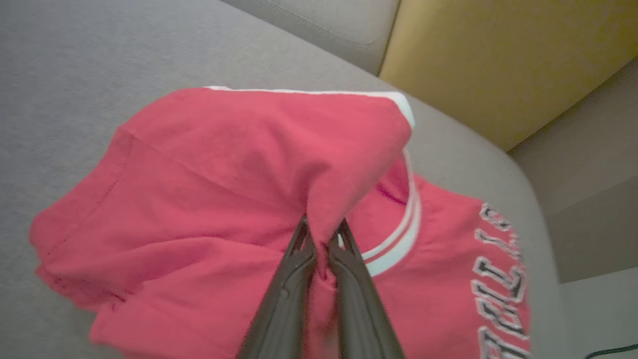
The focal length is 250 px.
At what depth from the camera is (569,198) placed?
0.376 metres

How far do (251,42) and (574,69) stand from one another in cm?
46.7

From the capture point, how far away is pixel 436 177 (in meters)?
0.279

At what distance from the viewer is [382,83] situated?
1.196 ft

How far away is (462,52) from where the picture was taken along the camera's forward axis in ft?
1.237

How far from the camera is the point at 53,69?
0.191 metres

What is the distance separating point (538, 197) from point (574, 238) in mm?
94

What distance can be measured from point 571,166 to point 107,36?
646mm

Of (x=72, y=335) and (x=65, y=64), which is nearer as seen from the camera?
(x=72, y=335)

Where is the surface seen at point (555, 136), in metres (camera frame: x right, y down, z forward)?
(0.422, -0.113, 0.423)

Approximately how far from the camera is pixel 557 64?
34.7 cm

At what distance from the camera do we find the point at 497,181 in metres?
0.336

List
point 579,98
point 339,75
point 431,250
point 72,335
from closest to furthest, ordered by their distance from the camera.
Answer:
point 72,335
point 431,250
point 339,75
point 579,98

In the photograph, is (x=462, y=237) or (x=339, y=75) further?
(x=339, y=75)

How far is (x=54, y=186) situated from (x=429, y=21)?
50.5 centimetres

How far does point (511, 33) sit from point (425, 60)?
12.1 centimetres

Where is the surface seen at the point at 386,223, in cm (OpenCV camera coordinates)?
(5.3, 1.9, 19.5)

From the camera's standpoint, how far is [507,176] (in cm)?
36.2

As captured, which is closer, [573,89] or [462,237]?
[462,237]

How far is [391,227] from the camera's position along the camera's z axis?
0.635ft

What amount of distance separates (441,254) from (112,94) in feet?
0.954

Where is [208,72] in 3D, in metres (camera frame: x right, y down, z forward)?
(-0.110, -0.127, 0.242)

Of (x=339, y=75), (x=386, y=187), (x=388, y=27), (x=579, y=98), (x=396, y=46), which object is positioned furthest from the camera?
(x=388, y=27)
